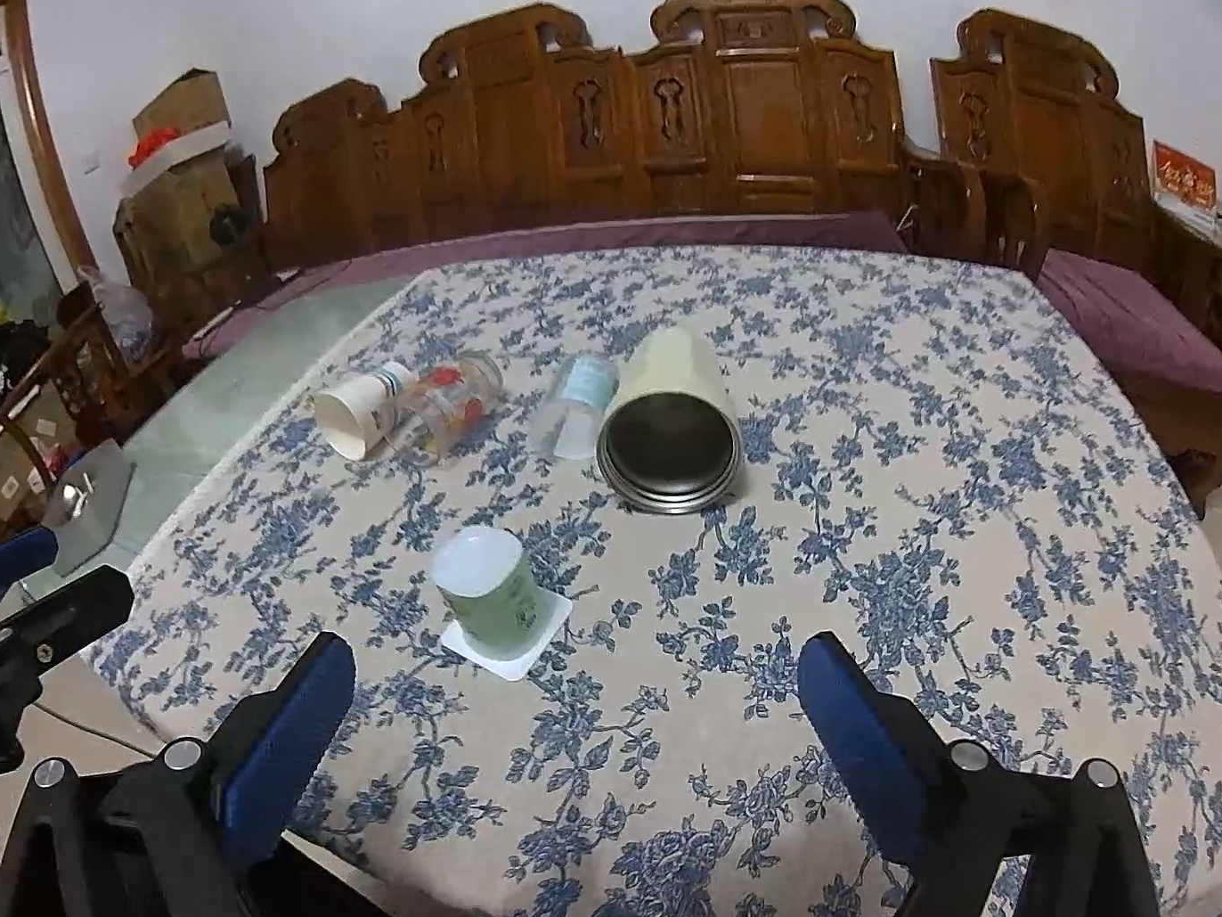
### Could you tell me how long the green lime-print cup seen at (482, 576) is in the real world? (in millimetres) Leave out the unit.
75

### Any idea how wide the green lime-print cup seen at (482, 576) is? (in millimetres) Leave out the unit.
47

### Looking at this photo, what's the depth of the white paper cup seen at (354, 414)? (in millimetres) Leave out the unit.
445

